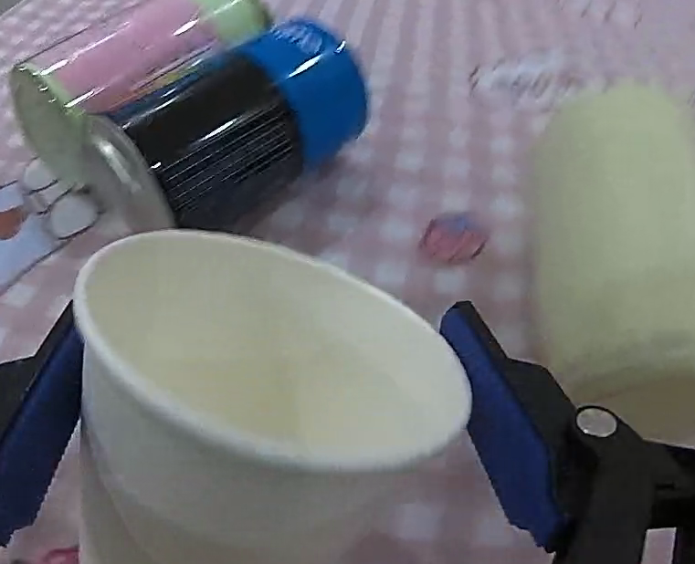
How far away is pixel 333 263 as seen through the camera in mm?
226

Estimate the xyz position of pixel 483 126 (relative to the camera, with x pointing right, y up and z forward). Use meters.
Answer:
(0.074, 0.080, 0.289)

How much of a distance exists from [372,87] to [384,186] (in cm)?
8.8

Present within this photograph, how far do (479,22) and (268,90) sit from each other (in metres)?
0.24

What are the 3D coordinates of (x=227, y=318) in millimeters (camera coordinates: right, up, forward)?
(-26, -8, 123)

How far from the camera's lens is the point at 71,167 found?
0.23m

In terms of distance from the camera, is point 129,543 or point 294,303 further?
point 294,303

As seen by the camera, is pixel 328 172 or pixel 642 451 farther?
pixel 328 172

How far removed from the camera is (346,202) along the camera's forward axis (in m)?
0.25

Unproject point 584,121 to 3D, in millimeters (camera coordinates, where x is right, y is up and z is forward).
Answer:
(82, 51, 176)

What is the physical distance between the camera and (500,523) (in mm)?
159

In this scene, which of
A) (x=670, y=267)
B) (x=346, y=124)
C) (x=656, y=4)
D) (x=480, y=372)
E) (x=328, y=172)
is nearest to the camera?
(x=480, y=372)

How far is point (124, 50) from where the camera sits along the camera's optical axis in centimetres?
22.1

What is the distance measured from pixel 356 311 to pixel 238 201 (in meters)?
0.11

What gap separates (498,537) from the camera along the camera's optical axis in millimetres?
156

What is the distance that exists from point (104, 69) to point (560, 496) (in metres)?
0.23

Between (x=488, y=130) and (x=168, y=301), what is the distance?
219mm

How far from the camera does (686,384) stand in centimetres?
13.0

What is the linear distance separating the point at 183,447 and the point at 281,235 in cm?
16.8

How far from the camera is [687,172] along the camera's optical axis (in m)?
0.15

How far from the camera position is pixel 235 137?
19.5 cm

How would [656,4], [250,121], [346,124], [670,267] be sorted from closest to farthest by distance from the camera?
1. [670,267]
2. [250,121]
3. [346,124]
4. [656,4]

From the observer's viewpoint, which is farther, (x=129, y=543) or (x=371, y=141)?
(x=371, y=141)
